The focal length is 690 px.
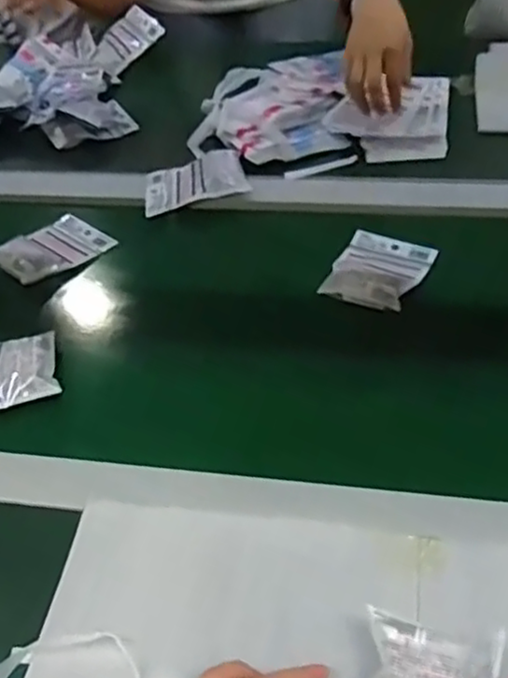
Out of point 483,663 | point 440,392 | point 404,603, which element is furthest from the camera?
point 440,392

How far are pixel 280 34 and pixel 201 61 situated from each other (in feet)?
0.672

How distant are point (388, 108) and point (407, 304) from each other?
0.238 metres

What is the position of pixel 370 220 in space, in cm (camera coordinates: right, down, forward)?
(14.2, -14.1, 85.6)

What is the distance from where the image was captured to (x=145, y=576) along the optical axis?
51.4 centimetres

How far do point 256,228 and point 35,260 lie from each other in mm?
268

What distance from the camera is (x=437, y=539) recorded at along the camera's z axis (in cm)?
51.0

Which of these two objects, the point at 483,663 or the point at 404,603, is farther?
the point at 404,603

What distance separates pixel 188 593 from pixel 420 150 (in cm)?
64.1

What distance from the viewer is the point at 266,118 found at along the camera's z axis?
3.097 feet

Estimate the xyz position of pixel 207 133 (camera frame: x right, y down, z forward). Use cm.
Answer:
(-6.1, -27.2, 96.1)

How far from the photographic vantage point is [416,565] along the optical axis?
49.7cm

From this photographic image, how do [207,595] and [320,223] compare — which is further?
[320,223]

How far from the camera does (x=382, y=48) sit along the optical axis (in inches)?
33.09

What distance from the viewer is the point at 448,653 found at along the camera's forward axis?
41.6 cm

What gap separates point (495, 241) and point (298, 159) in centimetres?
27.0

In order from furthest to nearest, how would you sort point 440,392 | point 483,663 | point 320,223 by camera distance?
point 320,223 > point 440,392 > point 483,663

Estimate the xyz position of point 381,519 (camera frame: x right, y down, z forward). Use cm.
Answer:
(10.1, 14.3, 52.8)

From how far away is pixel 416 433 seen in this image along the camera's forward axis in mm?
629

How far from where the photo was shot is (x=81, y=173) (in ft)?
3.545

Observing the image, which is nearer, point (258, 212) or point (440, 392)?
point (440, 392)

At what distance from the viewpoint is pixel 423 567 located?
1.624 feet

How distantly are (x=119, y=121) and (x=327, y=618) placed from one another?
2.533 ft
